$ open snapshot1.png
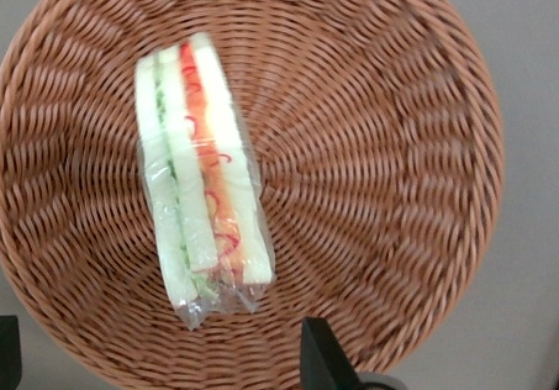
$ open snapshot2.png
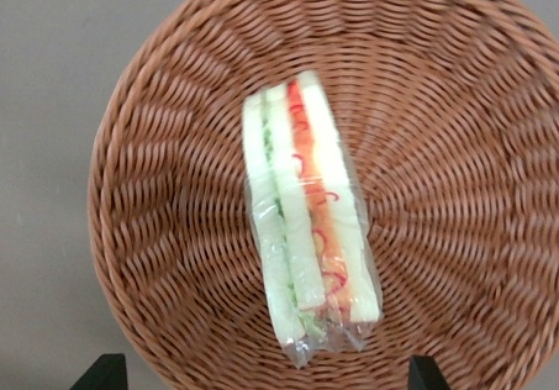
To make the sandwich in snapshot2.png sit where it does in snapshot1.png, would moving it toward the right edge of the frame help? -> no
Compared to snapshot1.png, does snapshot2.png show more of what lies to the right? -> no
